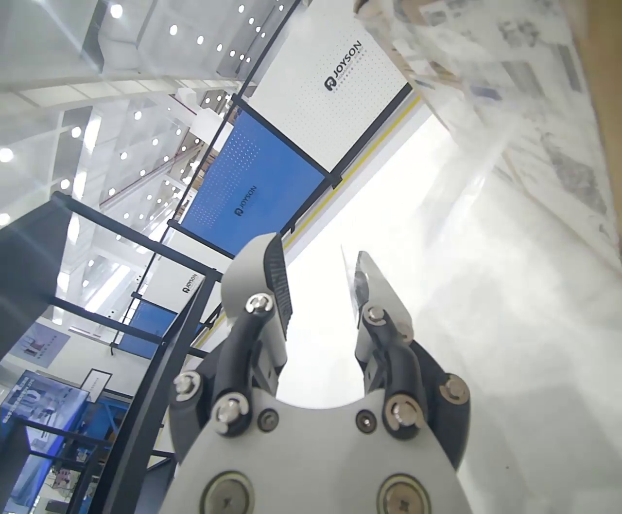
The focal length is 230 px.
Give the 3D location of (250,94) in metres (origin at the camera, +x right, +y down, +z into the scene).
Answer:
(-0.555, -1.339, 1.865)

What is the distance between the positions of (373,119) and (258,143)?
1038mm

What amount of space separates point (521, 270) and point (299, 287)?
29.9cm

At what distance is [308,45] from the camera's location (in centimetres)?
166.4

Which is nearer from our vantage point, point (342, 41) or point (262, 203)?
point (342, 41)

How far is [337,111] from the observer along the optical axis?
6.409 ft

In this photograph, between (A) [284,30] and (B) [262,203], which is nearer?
(A) [284,30]

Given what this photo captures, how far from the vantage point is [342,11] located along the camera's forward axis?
154.8 centimetres

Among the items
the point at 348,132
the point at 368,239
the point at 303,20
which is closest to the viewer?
the point at 368,239

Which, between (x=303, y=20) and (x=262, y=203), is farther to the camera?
(x=262, y=203)

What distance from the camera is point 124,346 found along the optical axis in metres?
3.765

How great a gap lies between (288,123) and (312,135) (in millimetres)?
227

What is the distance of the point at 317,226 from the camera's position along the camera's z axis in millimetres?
2193

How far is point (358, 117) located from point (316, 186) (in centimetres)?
71.5

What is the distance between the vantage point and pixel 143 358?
3920mm

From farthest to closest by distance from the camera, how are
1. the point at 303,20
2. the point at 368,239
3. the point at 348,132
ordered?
the point at 348,132
the point at 303,20
the point at 368,239

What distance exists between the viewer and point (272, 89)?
5.948ft

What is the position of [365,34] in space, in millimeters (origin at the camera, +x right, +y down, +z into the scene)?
(347, -1660, 1643)

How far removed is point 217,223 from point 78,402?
105.91 inches

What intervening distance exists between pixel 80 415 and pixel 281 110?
13.137 feet

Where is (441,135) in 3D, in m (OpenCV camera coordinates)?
(0.160, -0.157, 0.294)

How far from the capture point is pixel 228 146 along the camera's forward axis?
6.651 ft

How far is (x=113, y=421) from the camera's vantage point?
8.877ft
